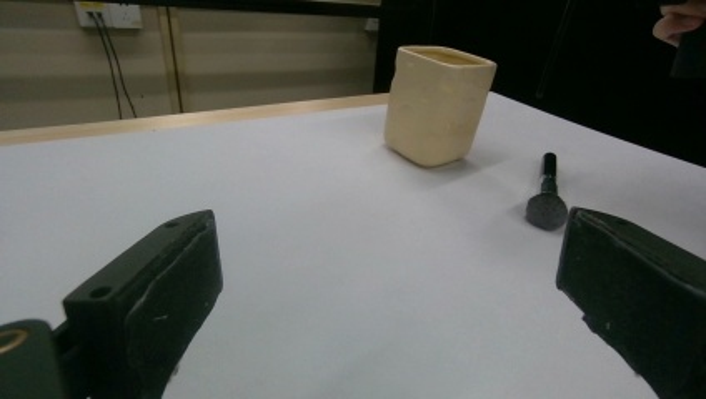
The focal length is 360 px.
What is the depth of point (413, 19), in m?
1.327
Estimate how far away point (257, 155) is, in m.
0.365
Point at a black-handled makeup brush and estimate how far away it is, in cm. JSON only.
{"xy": [545, 211], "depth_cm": 30.9}
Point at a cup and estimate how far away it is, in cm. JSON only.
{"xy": [442, 80], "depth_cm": 33.2}
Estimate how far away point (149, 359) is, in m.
0.062
